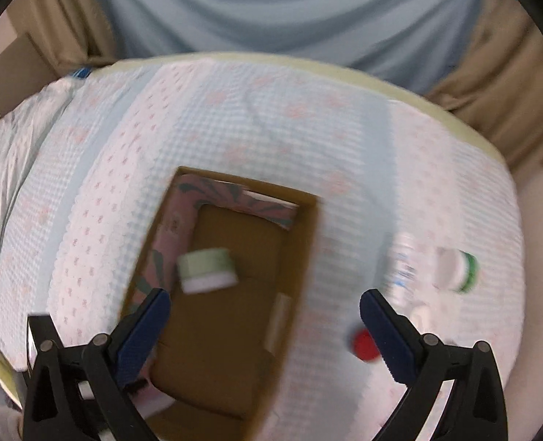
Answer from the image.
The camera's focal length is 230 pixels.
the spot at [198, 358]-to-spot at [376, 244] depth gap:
2 in
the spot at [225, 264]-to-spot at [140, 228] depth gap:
3 in
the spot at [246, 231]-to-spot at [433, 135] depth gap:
3 in
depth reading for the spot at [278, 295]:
10 in
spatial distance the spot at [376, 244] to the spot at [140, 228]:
14 in
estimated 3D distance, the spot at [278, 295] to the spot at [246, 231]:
4 in
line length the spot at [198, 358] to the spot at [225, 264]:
6 in
